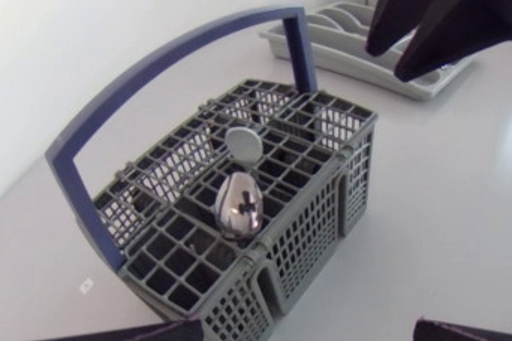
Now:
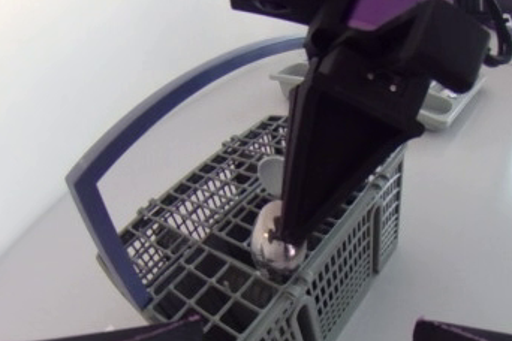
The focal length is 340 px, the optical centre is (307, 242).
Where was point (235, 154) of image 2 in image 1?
[210, 118]
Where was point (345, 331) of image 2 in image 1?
[308, 293]
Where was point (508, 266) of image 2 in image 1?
[476, 244]
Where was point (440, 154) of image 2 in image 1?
[421, 124]
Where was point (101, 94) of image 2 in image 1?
[90, 50]
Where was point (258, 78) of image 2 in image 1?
[250, 34]
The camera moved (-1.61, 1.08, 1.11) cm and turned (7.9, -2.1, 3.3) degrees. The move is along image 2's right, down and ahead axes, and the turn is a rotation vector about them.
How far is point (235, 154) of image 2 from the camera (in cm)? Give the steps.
Match in image 1: (210, 118)
Lens distortion: too large to triangulate
Depth by eye ~ 27.9 cm
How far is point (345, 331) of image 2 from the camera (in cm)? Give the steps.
Match in image 1: (308, 293)
Lens distortion: small
Corrected for the turn = (308, 293) rotated by (-7.9, 2.1, -3.3) degrees = (325, 342)
Parallax in x = 325 - 345 = -20 px
Pixels from centre = 325 - 307 = 18 px
Depth = (focal length * move right - pixels from centre * move ahead) / parallax = (340 * (-1.61) - 18 * 1.11) / (-20) = (-547.4 - 19.98) / (-20) = -567.38 / (-20) = 28.4 cm
